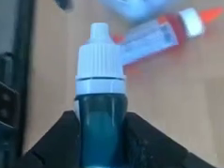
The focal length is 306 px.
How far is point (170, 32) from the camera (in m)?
0.294
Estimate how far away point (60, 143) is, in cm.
7.9
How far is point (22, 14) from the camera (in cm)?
41.6
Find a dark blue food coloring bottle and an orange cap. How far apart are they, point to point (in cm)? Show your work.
Dark blue food coloring bottle: at (101, 121), depth ≈ 10.1 cm
Orange cap: at (209, 15), depth ≈ 29.7 cm
Difference across the image ≈ 14.5 cm
Depth difference = 29.7 − 10.1 = 19.6 cm
Distance = √(difference across the image² + depth difference²) = √(14.5² + 19.6²) = 24.4 cm
